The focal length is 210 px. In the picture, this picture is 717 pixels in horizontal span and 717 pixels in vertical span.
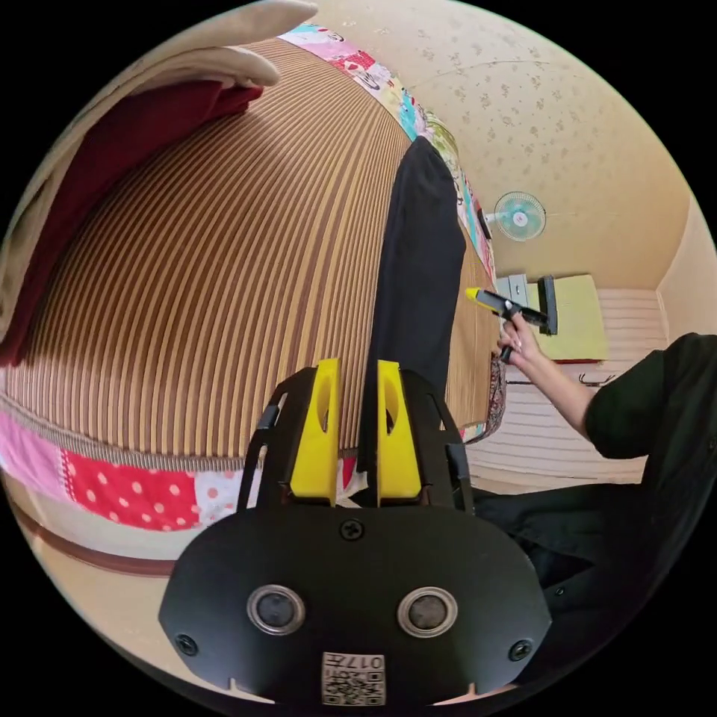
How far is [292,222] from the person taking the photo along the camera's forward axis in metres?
0.22

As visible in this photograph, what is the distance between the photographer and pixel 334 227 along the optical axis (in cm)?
27.0

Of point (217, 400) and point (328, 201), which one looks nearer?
point (217, 400)

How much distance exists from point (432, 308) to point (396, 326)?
0.492 feet

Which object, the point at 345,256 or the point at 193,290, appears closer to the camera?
the point at 193,290

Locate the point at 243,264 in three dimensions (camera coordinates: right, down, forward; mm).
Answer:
(-125, -104, 184)

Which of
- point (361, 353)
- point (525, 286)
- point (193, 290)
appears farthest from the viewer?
point (525, 286)

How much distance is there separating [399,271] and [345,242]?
13.2 cm

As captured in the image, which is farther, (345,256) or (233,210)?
(345,256)

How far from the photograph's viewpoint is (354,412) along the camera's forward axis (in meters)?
0.30

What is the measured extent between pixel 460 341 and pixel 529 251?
2235mm

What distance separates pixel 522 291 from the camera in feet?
6.63

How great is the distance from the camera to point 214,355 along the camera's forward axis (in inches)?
6.69

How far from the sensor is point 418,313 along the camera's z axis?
42.4 cm

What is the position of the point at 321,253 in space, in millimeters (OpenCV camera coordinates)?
(-55, -149, 256)

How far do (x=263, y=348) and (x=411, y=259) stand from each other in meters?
0.35

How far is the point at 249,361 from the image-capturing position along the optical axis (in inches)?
7.67

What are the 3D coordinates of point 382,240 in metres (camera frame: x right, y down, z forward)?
(0.037, -0.232, 0.351)

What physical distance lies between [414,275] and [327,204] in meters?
0.23

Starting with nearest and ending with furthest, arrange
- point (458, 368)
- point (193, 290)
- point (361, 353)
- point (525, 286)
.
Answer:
point (193, 290), point (361, 353), point (458, 368), point (525, 286)

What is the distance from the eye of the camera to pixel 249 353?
19.5cm

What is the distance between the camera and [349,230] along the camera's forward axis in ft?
0.95

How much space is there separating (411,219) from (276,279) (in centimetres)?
36.9
